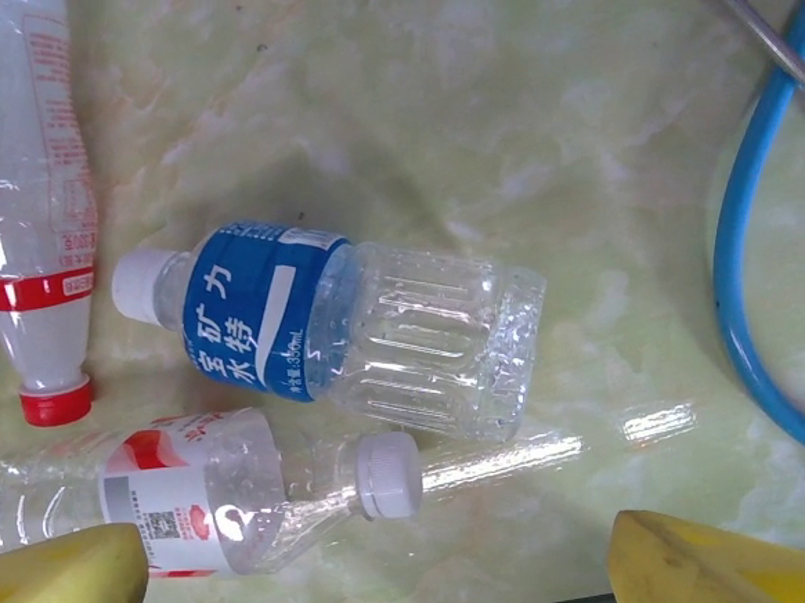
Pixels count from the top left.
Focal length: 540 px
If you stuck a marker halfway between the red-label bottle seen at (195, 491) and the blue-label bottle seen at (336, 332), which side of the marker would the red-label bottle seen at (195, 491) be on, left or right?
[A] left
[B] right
A
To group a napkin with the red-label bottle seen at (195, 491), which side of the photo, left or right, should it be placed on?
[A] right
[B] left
B
